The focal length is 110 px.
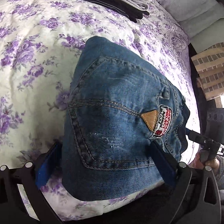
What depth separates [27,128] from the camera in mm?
85

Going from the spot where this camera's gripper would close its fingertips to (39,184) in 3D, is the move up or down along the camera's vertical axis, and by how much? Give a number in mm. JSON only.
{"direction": "down", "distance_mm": 17}

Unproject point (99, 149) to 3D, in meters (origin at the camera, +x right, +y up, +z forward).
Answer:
(-0.009, -0.027, 0.073)

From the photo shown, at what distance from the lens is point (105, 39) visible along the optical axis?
107 mm

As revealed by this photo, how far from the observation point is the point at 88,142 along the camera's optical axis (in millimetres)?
74

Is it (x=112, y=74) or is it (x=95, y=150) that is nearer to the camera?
(x=95, y=150)

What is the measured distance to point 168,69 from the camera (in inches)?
13.61

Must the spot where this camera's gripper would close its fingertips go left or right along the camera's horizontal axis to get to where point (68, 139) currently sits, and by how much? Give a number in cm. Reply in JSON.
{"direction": "left", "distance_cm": 2.8}

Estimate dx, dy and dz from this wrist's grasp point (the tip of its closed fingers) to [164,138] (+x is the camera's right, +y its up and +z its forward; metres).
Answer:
(0.081, 0.000, 0.002)

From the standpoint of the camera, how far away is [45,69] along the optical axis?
0.350 ft

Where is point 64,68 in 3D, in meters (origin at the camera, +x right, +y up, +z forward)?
(-0.063, 0.058, 0.122)

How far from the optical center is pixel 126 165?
0.081 meters

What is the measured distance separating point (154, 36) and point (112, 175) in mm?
581

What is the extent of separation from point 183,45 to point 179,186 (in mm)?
841

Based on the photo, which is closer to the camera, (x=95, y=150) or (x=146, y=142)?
(x=95, y=150)

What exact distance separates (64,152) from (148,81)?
112mm

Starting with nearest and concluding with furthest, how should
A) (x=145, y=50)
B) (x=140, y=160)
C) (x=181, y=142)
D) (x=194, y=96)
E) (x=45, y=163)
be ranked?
(x=45, y=163) < (x=140, y=160) < (x=181, y=142) < (x=145, y=50) < (x=194, y=96)

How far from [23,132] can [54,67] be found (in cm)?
8.9

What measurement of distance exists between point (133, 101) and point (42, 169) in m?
0.100

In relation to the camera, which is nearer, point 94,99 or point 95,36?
point 94,99

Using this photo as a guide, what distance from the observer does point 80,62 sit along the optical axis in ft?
0.347

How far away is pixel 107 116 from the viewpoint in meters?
0.080

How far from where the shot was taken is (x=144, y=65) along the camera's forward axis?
12.0cm

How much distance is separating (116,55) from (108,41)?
1.01 inches

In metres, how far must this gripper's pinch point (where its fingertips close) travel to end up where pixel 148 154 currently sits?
0.056

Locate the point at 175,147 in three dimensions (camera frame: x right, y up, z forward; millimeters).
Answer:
(101, -54, 139)

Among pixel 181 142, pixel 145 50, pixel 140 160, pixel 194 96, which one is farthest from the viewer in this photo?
pixel 194 96
